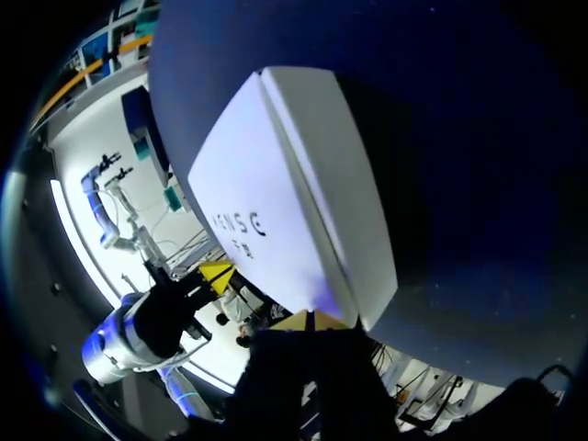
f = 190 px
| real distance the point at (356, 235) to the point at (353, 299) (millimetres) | 33 |
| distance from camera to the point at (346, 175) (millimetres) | 73 |
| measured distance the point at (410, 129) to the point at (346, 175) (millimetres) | 35 |
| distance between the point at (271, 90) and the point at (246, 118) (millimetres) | 16 |
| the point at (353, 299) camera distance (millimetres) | 88 |
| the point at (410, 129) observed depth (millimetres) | 63 |
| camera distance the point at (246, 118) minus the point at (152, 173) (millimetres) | -1965 |
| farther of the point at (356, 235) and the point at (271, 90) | point at (356, 235) |
